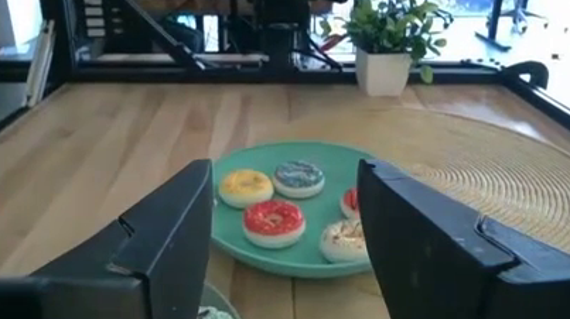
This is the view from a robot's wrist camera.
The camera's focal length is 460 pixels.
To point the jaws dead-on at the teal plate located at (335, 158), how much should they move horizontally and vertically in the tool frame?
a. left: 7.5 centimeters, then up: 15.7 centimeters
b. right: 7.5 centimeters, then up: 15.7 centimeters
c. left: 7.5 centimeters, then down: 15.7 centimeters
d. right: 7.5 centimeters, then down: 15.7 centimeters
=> d.
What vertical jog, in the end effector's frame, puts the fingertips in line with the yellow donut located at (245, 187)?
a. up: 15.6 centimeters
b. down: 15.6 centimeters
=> b.
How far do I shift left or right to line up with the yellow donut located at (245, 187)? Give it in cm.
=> left: 1.6 centimeters
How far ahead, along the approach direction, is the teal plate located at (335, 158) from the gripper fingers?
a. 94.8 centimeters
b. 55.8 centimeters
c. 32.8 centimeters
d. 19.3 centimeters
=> c.
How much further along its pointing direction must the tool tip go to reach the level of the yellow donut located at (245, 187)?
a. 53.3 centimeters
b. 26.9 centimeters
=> b.
